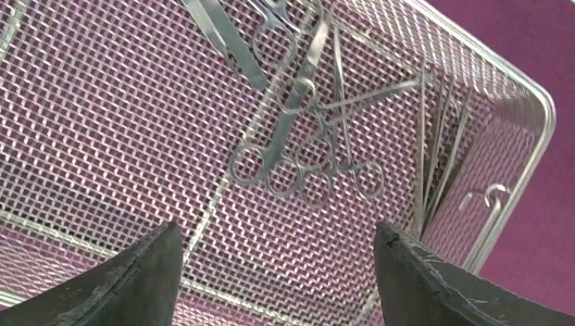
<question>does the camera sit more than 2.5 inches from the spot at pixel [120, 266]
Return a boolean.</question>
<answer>true</answer>
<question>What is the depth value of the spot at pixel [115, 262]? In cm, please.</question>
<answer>Its depth is about 10.7 centimetres.</answer>
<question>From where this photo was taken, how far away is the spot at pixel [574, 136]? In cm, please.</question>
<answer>Somewhere near 40.4 centimetres.</answer>
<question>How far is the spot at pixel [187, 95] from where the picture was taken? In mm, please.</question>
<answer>Maybe 308 millimetres.</answer>
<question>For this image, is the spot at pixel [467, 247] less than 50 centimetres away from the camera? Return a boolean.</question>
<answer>true</answer>
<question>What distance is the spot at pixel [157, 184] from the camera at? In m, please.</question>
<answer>The depth is 0.310 metres.</answer>
